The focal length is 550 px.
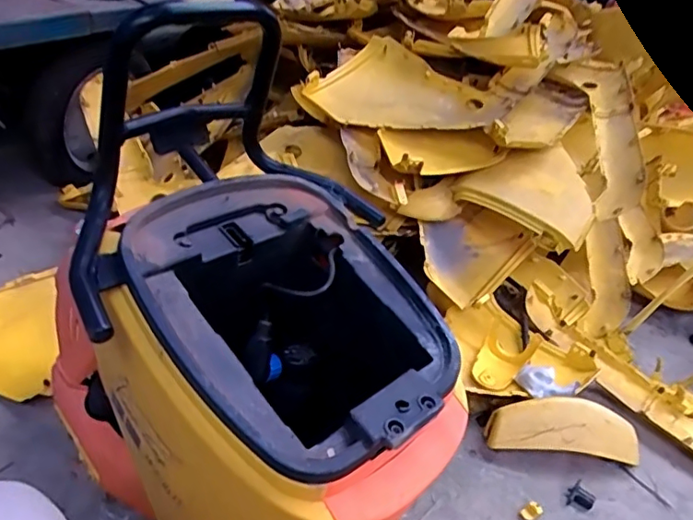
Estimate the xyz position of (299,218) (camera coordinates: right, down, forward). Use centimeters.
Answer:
(-5.1, -4.4, 59.0)

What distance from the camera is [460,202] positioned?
137.4 centimetres

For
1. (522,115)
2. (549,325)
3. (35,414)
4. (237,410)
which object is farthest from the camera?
(522,115)

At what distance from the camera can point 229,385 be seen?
16.91 inches

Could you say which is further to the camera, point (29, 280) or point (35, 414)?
point (29, 280)

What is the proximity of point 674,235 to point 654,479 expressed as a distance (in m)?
1.045

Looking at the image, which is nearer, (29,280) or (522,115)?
(29,280)

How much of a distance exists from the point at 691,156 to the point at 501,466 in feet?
5.644

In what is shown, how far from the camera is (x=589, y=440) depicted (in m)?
1.064

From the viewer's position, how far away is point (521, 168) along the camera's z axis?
1.353 metres

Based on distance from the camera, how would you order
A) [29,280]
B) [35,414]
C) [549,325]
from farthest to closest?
[549,325] → [29,280] → [35,414]

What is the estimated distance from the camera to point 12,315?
114.5 cm

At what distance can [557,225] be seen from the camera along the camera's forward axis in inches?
48.71

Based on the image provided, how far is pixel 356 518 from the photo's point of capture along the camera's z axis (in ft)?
1.366

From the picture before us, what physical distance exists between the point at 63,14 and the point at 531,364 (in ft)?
5.068

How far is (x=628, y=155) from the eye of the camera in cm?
132.9

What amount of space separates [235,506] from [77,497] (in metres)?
0.611

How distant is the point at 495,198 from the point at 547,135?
28.7 cm

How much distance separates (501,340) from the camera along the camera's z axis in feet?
4.086

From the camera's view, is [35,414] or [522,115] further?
[522,115]

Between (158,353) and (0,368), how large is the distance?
83.8cm

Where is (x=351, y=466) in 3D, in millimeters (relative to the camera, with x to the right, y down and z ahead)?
(4, 156, 415)

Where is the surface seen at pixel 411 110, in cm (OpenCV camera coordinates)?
(17.4, -40.0, 147.2)
